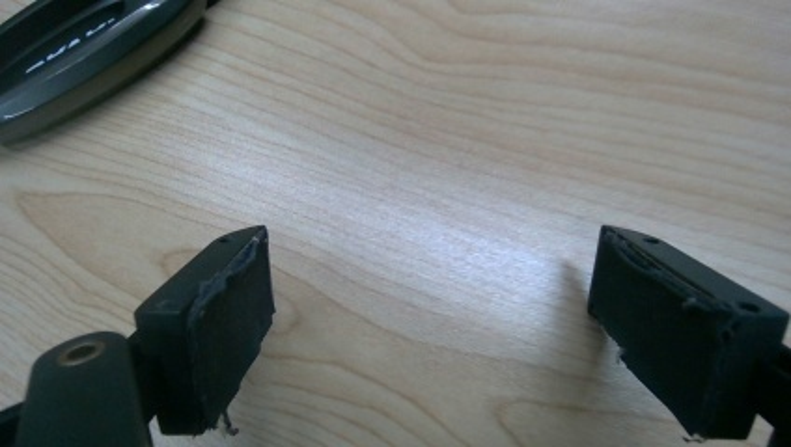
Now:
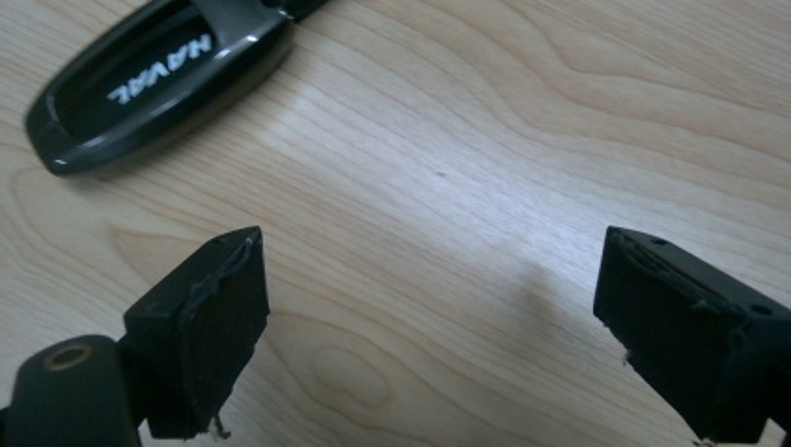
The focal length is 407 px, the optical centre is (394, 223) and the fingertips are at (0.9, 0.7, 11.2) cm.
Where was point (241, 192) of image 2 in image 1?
[152, 146]
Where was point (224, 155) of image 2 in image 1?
[139, 116]
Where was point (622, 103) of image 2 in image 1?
[513, 34]
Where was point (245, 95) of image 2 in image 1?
[160, 64]
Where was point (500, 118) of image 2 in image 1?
[401, 57]
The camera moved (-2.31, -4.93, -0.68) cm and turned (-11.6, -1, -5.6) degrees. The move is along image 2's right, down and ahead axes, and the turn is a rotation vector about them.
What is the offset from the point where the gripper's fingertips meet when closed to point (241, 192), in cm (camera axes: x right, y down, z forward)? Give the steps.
Same point in image 1: (152, 146)
Lens distortion: small
Without the rotation = (152, 146) rotated by (11.6, 1, 5.6) degrees = (159, 32)
Parallax in y = 32 - 192 = -160 px
Pixels from centre = 32 - 223 = -191 px
Depth = (focal length * move down - pixels from centre * move ahead) / parallax = (407 * (-4.93) - (-191) * (-0.68)) / (-160) = (-2006.51 - 129.88) / (-160) = -2136.39 / (-160) = 13.4 cm
Right of the camera = (x - centre x) * depth / focal length = (241 - 394) * 13.4 / 407 = -5.0 cm
Down from the camera = (y - centre y) * depth / focal length = (192 - 223) * 13.4 / 407 = -1.0 cm
Offset = (right, down, depth) - fingertips = (-5.0, -1.0, 13.4) - (0.9, 0.7, 11.2) = (-5.9, -1.7, 2.2) cm
Would closing now pinch that exact spot? no
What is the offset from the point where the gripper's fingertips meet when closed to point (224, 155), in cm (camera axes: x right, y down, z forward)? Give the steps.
Same point in image 1: (139, 116)
Lens distortion: small
Without the rotation = (139, 116) rotated by (11.6, 1, 5.6) degrees = (144, -3)
Parallax in y = -3 - 155 = -158 px
Pixels from centre = -3 - 223 = -226 px
Depth = (focal length * move down - pixels from centre * move ahead) / parallax = (407 * (-4.93) - (-226) * (-0.68)) / (-158) = (-2006.51 - 153.68) / (-158) = -2160.19 / (-158) = 13.7 cm
Right of the camera = (x - centre x) * depth / focal length = (224 - 394) * 13.7 / 407 = -5.7 cm
Down from the camera = (y - centre y) * depth / focal length = (155 - 223) * 13.7 / 407 = -2.3 cm
Offset = (right, down, depth) - fingertips = (-5.7, -2.3, 13.7) - (0.9, 0.7, 11.2) = (-6.6, -3.0, 2.5) cm
Would closing now pinch that exact spot? no
